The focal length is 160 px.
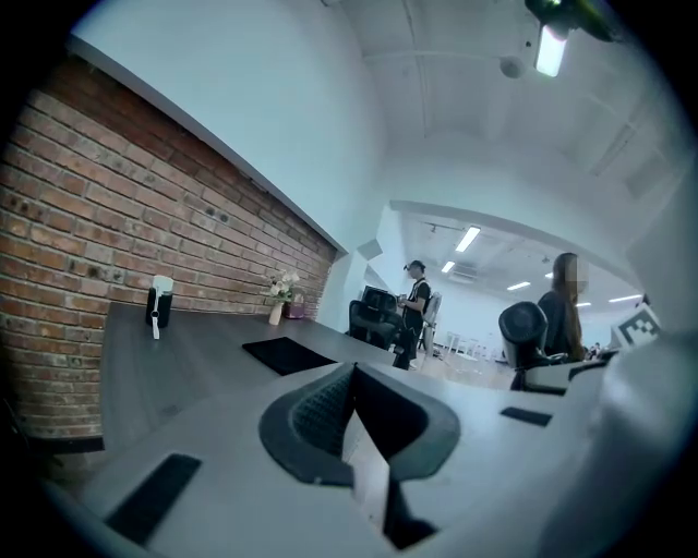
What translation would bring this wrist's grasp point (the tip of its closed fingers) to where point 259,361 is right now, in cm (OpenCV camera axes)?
(-30.4, 20.9, 34.6)

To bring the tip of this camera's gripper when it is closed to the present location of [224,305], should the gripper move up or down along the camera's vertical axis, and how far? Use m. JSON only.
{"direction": "down", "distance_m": 0.079}

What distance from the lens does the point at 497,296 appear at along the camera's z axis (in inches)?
172.82

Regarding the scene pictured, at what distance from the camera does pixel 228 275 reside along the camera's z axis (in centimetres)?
70.7

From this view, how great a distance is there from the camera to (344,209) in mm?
1289

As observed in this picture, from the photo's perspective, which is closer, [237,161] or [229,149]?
[229,149]

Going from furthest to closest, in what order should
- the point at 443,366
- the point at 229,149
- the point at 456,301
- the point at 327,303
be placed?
1. the point at 456,301
2. the point at 443,366
3. the point at 327,303
4. the point at 229,149

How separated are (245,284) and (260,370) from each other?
55.9cm

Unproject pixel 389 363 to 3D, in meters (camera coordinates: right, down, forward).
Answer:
(0.206, 0.449, 0.812)

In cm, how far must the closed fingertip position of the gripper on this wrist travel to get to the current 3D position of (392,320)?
131.2

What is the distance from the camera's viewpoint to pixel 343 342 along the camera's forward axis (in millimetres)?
953

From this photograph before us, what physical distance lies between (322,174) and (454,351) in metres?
5.79

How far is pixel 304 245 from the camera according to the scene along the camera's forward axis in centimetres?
118.8

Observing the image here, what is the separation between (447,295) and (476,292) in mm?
987

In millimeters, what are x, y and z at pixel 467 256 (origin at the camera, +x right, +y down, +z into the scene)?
(3501, -703, 4344)

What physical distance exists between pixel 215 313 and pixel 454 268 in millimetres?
6080

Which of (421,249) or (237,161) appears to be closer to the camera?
(237,161)

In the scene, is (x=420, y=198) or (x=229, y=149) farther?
(x=420, y=198)

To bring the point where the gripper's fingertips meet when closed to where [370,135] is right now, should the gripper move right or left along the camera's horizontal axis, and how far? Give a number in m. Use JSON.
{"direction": "right", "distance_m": 0.181}

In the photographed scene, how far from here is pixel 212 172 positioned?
1.631ft

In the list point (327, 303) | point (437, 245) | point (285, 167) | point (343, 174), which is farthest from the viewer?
point (437, 245)

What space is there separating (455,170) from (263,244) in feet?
6.62

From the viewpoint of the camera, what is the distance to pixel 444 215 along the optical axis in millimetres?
1579

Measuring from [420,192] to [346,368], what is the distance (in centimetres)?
190.2

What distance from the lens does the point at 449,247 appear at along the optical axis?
4.22 metres

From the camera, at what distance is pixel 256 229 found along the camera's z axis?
79.7 centimetres

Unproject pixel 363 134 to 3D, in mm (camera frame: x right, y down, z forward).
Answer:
(113, -1340, 1218)
